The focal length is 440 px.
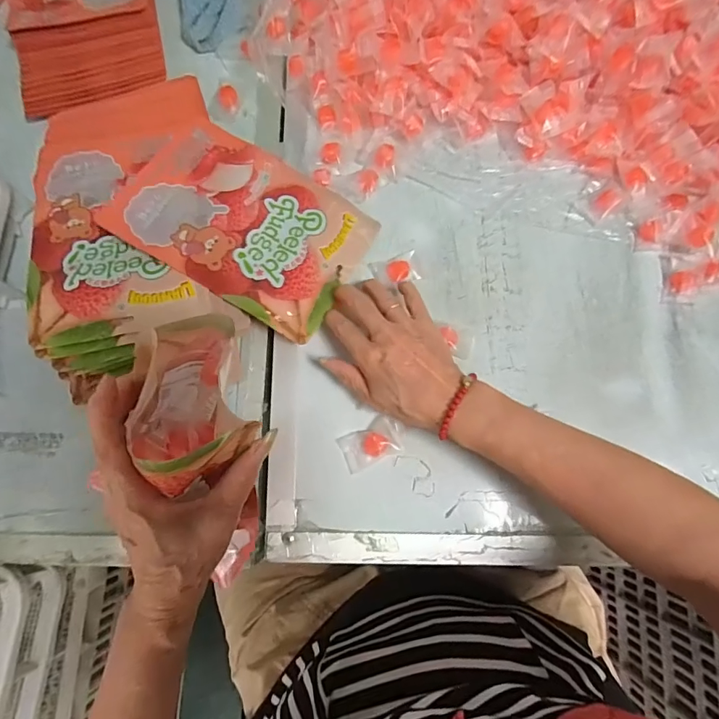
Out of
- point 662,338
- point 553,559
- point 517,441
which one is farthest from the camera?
point 662,338

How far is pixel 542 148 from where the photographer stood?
45.2 centimetres

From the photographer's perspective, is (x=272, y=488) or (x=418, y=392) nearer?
(x=418, y=392)

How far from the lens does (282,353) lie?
0.42m

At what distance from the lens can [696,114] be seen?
1.407 feet

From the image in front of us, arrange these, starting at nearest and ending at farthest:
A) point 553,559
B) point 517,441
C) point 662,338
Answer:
point 517,441 → point 553,559 → point 662,338

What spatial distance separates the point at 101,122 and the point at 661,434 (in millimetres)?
631

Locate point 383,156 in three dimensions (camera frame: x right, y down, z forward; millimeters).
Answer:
(25, -211, 456)

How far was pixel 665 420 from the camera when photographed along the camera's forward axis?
0.41 m

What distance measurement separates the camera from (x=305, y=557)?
15.01 inches

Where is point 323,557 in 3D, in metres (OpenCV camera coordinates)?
(-0.031, 0.171, 0.379)

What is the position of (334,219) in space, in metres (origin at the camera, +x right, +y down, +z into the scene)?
(-0.025, -0.138, 0.434)

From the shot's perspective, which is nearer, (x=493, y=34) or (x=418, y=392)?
(x=418, y=392)

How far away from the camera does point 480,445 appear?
33.1 centimetres

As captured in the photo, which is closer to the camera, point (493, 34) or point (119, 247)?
point (119, 247)

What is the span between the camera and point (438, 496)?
1.278ft

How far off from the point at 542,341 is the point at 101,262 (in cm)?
41.4

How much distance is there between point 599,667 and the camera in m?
0.38

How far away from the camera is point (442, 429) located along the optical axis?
34.0 cm

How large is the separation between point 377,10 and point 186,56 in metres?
0.23

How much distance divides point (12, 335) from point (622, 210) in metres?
0.63

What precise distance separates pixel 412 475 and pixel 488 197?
11.51 inches

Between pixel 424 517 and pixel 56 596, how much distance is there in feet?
1.59
